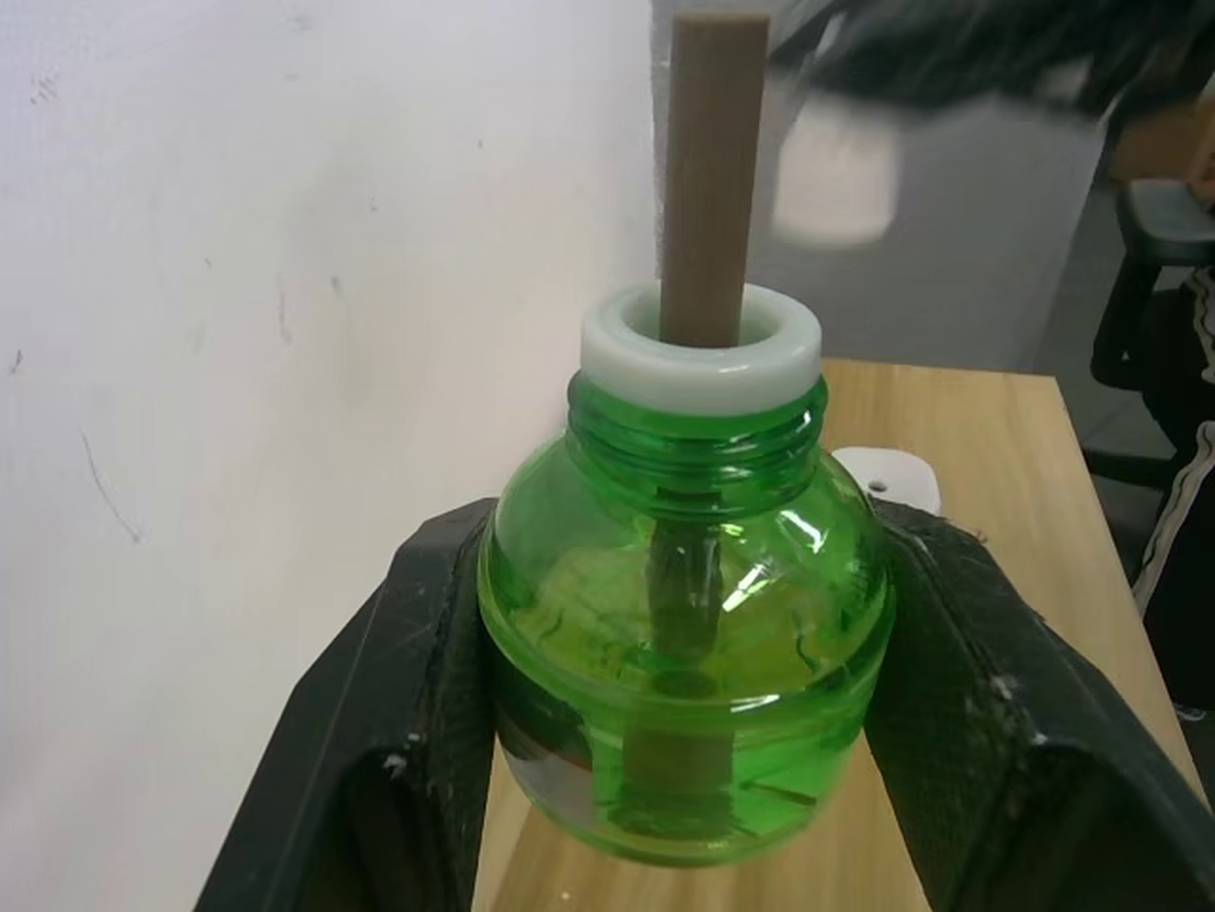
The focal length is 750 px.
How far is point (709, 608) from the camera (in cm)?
6.6
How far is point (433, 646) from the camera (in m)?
0.063
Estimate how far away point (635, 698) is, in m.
0.066
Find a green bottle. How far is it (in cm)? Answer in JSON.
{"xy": [686, 580], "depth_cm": 6.6}
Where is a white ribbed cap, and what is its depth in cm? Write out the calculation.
Location: (762, 375)
Edge pixels: (581, 345), (818, 354)
Apparent size = sqrt((818 - 581)^2 + (354 - 345)^2) = 237 px
Real size ≈ 2.1 cm
Distance from the camera = focal length * real size / apparent size = 750 * 2.1 / 237 = 6.6 cm
